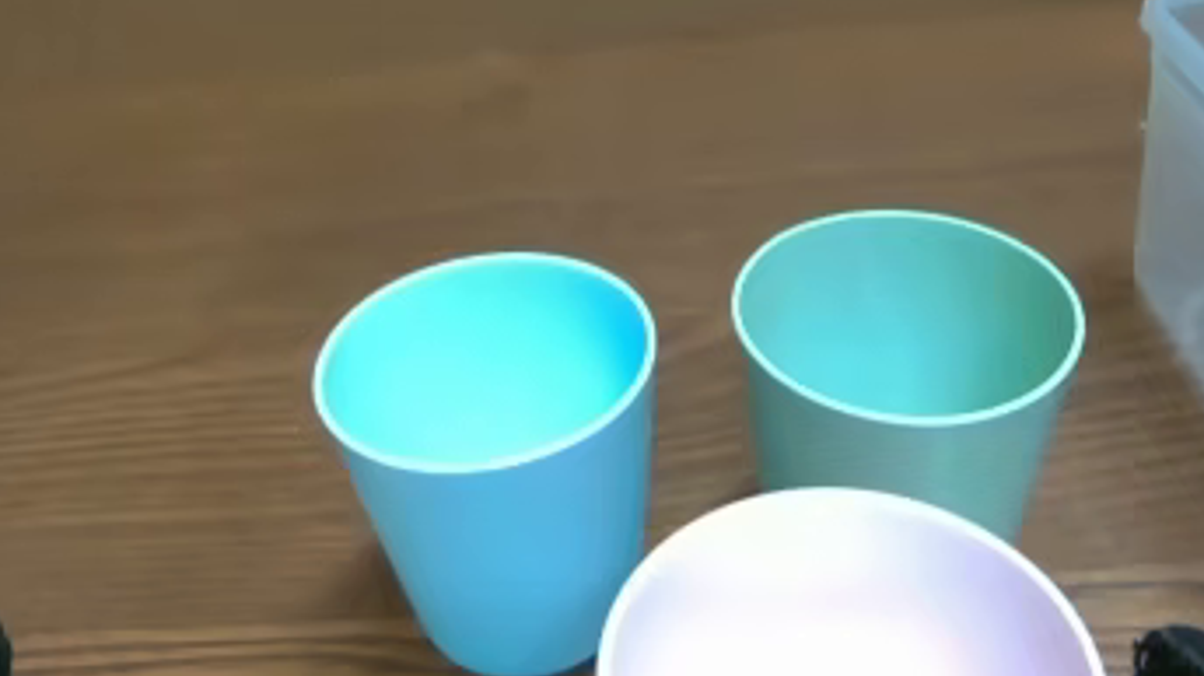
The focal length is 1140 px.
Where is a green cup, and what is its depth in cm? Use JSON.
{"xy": [911, 323], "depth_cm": 29.4}
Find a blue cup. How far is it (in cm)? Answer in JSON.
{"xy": [484, 366], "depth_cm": 29.0}
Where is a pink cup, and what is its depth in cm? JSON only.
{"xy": [848, 667], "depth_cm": 21.9}
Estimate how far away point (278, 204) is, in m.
0.49
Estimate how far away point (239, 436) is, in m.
0.36
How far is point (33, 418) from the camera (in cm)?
38.3
